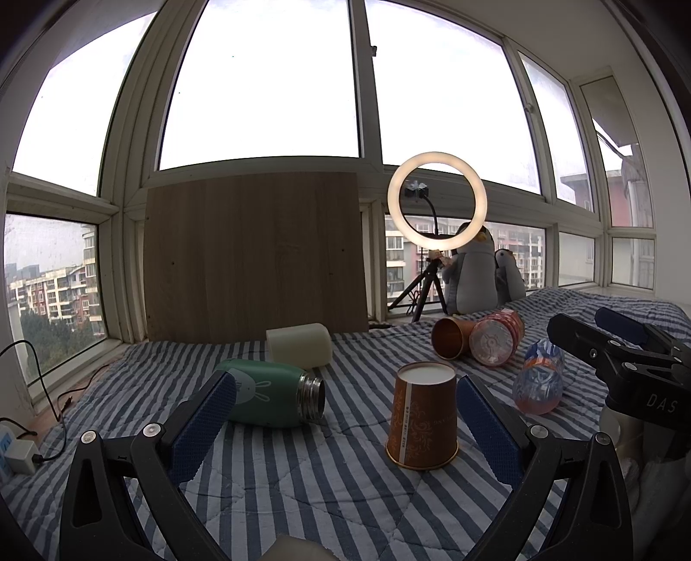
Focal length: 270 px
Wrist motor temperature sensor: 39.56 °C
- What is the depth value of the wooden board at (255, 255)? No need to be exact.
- roughly 58 centimetres
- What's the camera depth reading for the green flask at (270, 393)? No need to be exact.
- roughly 25 centimetres
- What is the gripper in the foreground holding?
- Nothing
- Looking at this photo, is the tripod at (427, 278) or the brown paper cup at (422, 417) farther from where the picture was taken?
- the tripod
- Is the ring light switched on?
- Yes, it is
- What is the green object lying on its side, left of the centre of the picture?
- A flask
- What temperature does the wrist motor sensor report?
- 39.56 °C
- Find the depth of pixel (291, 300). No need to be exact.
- roughly 60 centimetres
